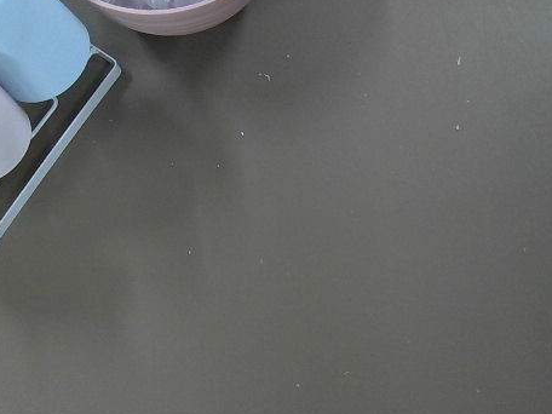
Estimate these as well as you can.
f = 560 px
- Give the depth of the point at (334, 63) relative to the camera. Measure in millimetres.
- Roughly 491 millimetres.
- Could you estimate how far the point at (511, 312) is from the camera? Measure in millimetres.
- Roughly 445 millimetres.
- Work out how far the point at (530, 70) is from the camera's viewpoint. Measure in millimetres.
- Roughly 487 millimetres.
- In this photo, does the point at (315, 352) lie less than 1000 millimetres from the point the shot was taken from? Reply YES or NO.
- YES.
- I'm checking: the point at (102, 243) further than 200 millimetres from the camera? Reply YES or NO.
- YES.
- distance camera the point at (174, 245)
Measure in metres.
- Roughly 0.461 metres.
